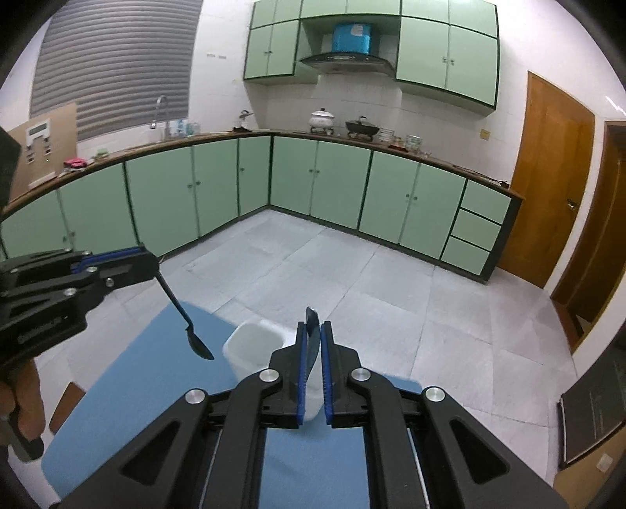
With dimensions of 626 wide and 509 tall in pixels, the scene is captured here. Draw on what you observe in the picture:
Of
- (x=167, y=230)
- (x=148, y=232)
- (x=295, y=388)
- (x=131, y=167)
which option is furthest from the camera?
(x=167, y=230)

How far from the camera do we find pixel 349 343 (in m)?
1.10

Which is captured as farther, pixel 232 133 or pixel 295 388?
pixel 232 133

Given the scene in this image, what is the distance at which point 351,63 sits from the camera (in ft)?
4.71

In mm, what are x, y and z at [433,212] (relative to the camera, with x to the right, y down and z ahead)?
(904, -402, 1611)

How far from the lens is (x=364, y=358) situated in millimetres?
1029

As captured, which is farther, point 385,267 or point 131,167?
point 385,267

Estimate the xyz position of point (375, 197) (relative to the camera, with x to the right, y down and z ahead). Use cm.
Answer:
(49.3, -53.9, 179.6)

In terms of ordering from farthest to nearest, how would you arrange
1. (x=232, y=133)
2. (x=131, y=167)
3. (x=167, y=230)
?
(x=232, y=133) > (x=167, y=230) > (x=131, y=167)

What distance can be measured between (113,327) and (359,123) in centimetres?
224.9

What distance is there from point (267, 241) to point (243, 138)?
874 mm

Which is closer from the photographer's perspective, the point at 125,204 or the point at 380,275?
the point at 125,204

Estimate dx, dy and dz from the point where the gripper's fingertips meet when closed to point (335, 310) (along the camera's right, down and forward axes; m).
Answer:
(0.119, 0.199, 1.150)

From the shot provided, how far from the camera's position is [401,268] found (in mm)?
1701

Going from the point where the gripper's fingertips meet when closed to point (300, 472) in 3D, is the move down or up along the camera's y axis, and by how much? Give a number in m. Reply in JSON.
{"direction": "down", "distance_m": 0.262}

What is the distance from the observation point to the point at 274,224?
6.860ft

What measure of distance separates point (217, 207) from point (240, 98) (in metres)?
1.33

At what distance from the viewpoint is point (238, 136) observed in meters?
1.63

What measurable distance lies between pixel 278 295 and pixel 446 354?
98.0 centimetres

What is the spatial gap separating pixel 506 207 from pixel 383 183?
983mm

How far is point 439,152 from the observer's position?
70.64 inches

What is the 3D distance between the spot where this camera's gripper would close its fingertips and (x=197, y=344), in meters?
0.12

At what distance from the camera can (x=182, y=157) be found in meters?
1.27

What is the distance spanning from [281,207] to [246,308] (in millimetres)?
1351

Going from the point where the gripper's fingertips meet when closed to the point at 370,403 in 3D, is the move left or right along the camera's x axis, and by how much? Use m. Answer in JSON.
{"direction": "right", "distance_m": 0.017}

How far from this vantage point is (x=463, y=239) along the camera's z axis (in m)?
1.57

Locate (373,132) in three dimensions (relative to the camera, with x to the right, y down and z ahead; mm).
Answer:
(513, -1142, 1772)
